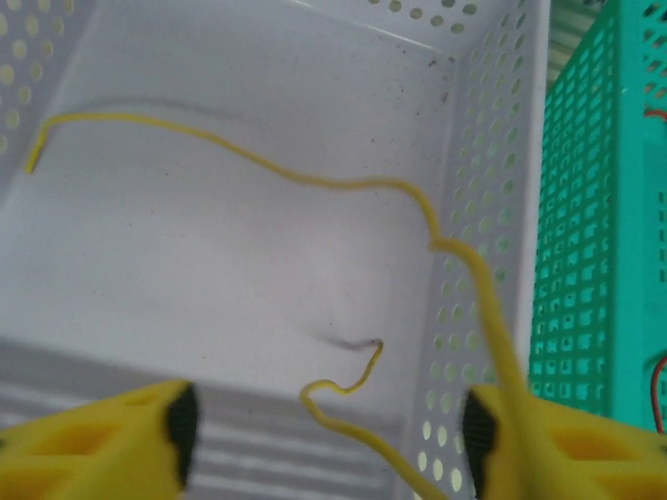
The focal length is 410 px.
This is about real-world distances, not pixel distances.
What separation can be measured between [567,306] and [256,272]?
6.17 inches

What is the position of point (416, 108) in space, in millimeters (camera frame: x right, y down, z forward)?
(60, -96, 272)

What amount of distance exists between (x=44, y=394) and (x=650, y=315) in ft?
1.184

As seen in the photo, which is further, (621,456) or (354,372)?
(354,372)

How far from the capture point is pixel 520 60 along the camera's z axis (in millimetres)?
212

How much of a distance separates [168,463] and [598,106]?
227 mm

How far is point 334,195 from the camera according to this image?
0.246m

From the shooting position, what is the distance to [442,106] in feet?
0.907

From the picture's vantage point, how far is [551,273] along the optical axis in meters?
0.216

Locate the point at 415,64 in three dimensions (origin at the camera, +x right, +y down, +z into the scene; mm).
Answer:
(61, -130, 280)

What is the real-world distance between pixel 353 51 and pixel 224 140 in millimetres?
109

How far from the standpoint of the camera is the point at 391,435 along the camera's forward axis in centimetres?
22.0

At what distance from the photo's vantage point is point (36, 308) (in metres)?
0.201

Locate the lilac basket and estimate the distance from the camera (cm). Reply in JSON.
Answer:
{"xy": [188, 271], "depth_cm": 21.9}

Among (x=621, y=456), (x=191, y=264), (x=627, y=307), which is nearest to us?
(x=621, y=456)

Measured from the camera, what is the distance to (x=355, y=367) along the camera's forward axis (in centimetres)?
22.4

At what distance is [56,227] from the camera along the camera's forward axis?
21.1 cm

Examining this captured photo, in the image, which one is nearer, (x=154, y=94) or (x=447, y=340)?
(x=447, y=340)
